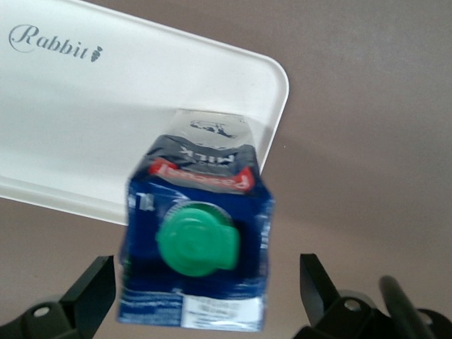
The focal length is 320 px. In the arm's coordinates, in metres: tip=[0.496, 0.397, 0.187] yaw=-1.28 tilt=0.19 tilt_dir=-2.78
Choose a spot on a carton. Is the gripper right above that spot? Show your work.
Carton: at (197, 234)
Going straight down, the gripper lands at: (207, 259)
Error right in the picture ~ -0.003 m
Error up in the picture ~ 0.027 m
Picture right, in the arm's axes = (cos(yaw), sin(yaw)) = (cos(-1.28), sin(-1.28)) = (0.287, -0.958)
Picture up, in the arm's axes = (-sin(yaw), cos(yaw)) = (0.958, 0.287)
Move = error right * picture right + error up * picture up = -0.003 * (0.287, -0.958) + 0.027 * (0.958, 0.287) = (0.025, 0.011) m
Goal = tip + move = (0.496, 0.397) + (0.025, 0.011) = (0.521, 0.408) m
Length of the move = sqrt(0.025**2 + 0.011**2) = 0.027 m
Lined up (within 0.02 m)? 0.027 >= 0.02, so no
